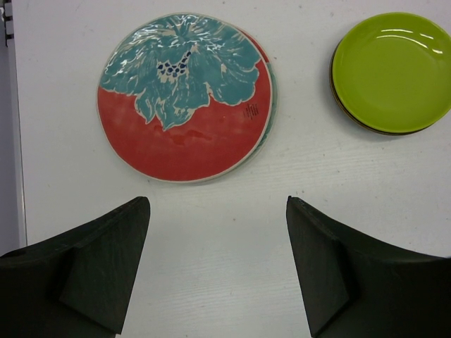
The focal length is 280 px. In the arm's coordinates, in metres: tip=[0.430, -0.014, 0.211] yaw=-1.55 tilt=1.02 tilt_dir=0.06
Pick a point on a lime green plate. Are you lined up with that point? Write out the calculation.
Lime green plate: pixel (392, 63)
Where the gripper would land if lowered vertically: (234, 206)
Error right in the image: about 0.201 m
Error up in the image: about 0.176 m
Image right, in the arm's axes = (cos(yaw), sin(yaw)) = (cos(-1.55), sin(-1.55)) = (0.021, -1.000)
Image up, in the arm's axes = (-sin(yaw), cos(yaw)) = (1.000, 0.021)
Move = error right * image right + error up * image up = 0.201 * (0.021, -1.000) + 0.176 * (1.000, 0.021) = (0.180, -0.197) m
Goal = tip + move = (0.430, -0.014) + (0.180, -0.197) = (0.610, -0.211) m
Distance to move = sqrt(0.180^2 + (-0.197)^2) = 0.267 m
Lined up (within 0.02 m)? 0.267 >= 0.02, so no
